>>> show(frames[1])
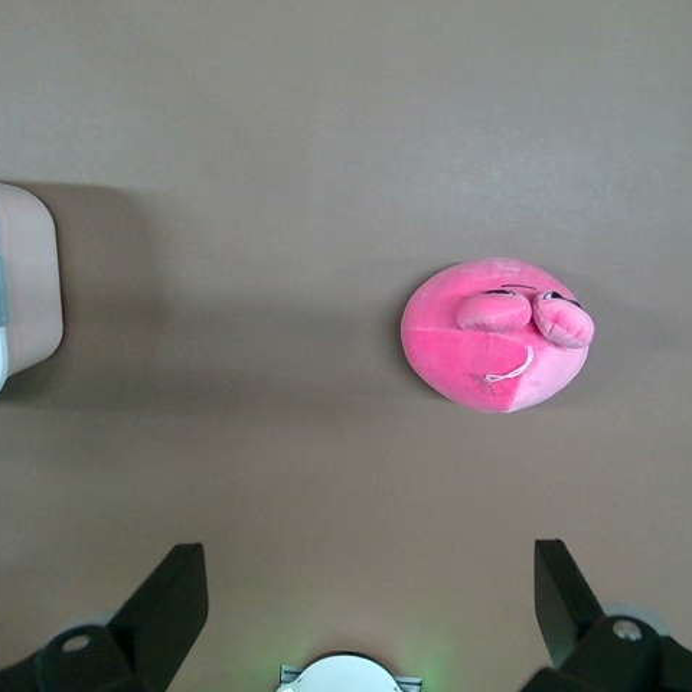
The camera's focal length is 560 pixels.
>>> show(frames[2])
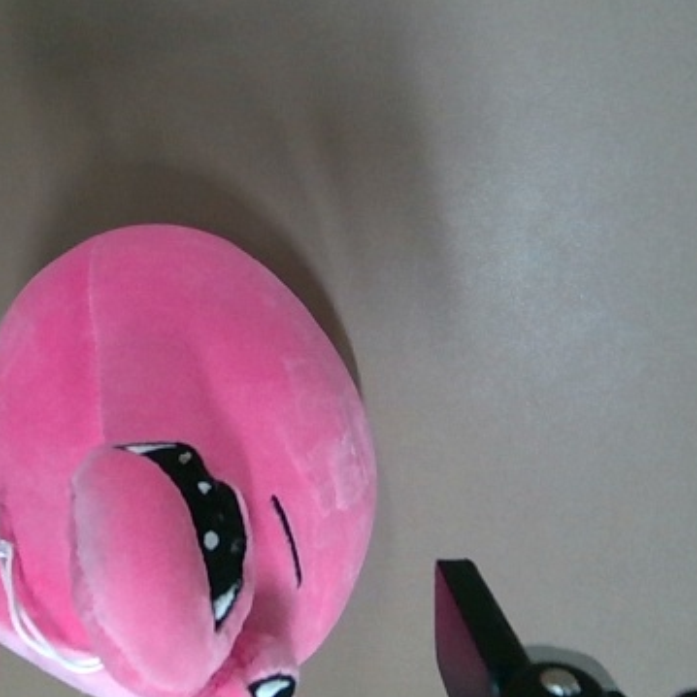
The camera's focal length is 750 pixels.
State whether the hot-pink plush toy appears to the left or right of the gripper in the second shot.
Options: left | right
left
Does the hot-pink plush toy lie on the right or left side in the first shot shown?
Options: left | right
right
